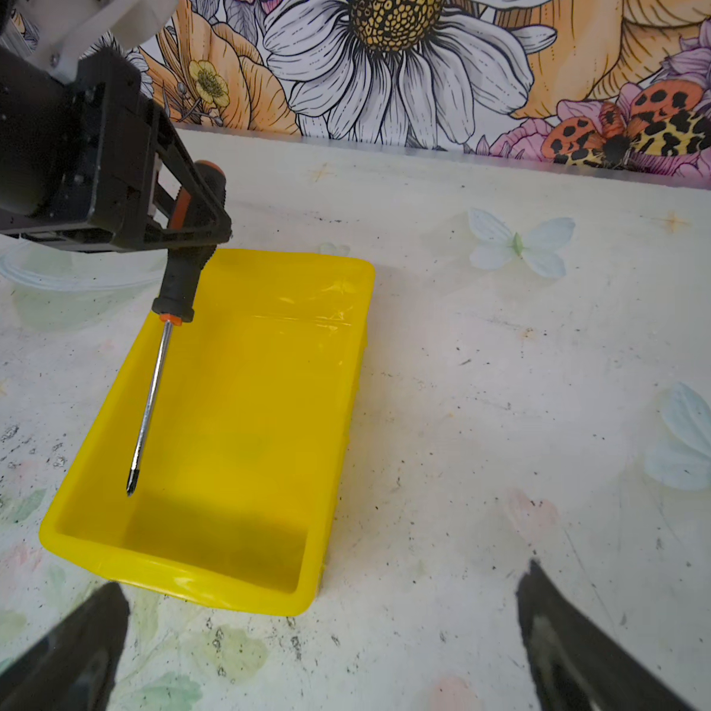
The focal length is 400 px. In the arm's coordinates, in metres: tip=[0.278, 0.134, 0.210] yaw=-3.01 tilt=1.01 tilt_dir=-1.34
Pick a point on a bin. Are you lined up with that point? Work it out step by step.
Bin: at (196, 578)
Spot straight below the gripper: (365, 617)
Offset right in the picture: about -0.089 m
Offset up in the picture: about 0.018 m
Picture right, in the arm's axes = (cos(yaw), sin(yaw)) = (cos(-3.01), sin(-3.01)) = (-0.991, -0.131)
Picture up, in the arm's axes = (-sin(yaw), cos(yaw)) = (0.131, -0.991)
Move = offset right * picture right + offset up * picture up = -0.089 * (-0.991, -0.131) + 0.018 * (0.131, -0.991) = (0.091, -0.006) m
New position = tip + move = (0.278, 0.134) + (0.091, -0.006) = (0.369, 0.128) m
Length of the move = sqrt(0.091^2 + (-0.006)^2) = 0.091 m
Lined up (within 0.02 m)? 0.091 >= 0.02, so no
